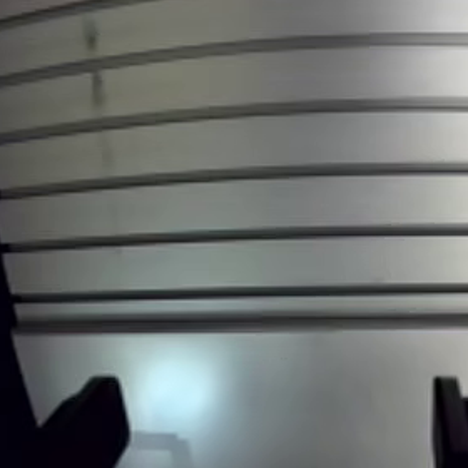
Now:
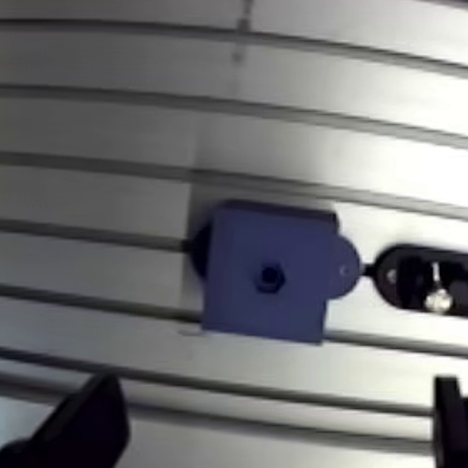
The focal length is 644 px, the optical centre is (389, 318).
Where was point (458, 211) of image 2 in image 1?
out of view
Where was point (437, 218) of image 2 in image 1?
out of view
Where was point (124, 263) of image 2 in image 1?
[449, 190]
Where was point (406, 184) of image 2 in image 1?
out of view
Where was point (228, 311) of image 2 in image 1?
out of view
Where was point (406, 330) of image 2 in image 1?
out of view
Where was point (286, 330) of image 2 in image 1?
out of view
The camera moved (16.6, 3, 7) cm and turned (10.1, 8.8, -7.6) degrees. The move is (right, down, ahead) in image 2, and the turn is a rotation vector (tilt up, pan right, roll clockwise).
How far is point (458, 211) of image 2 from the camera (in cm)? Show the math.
Match in image 1: out of view, so can't triangulate
Estimated depth ≈ 45.3 cm
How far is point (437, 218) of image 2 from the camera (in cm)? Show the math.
Match in image 1: out of view, so can't triangulate
Estimated depth ≈ 44.7 cm
